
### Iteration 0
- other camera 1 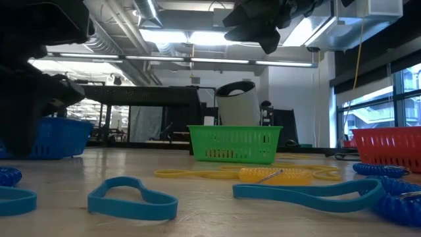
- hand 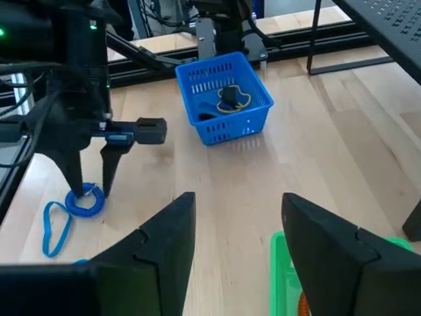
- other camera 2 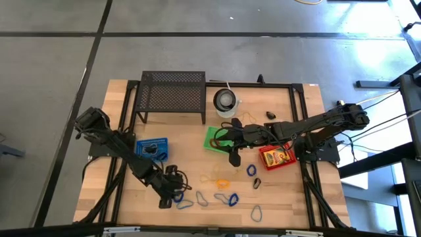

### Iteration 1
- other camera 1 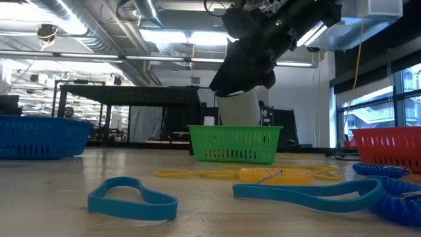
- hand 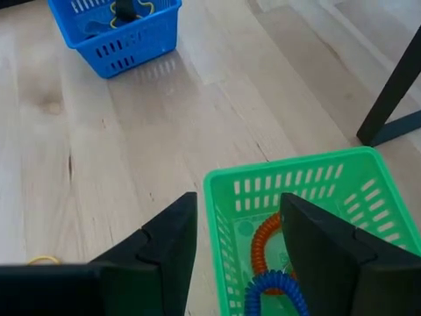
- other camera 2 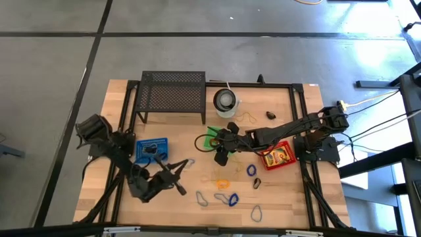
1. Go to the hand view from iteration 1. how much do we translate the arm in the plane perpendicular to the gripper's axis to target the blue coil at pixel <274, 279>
2.5 cm right / 7.6 cm down
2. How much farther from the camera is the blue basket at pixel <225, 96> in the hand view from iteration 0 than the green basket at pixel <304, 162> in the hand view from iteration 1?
26.9 cm
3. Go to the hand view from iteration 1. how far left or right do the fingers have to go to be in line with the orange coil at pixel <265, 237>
2.5 cm right
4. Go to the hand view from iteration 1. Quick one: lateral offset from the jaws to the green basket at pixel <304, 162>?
4.6 cm right
